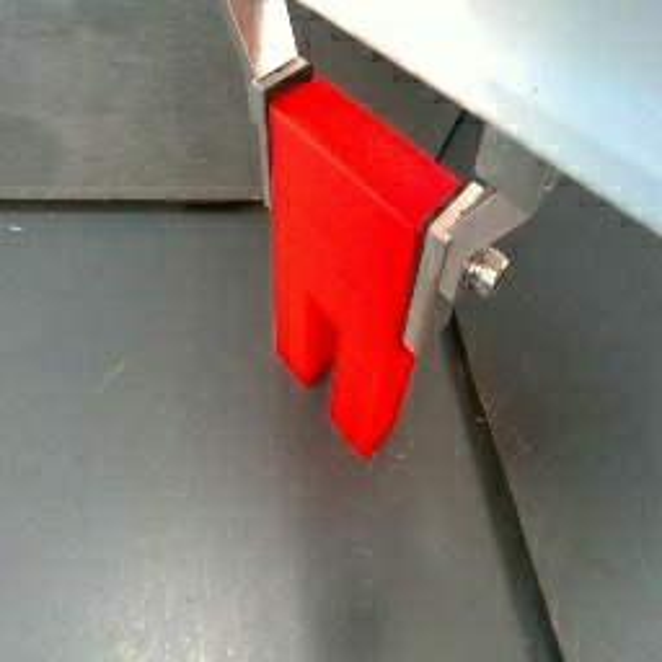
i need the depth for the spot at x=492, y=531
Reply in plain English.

Maybe 17.2 cm.

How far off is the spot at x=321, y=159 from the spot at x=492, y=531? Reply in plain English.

The distance is about 13.5 cm.

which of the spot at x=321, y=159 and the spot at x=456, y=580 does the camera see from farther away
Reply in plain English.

Farther: the spot at x=456, y=580

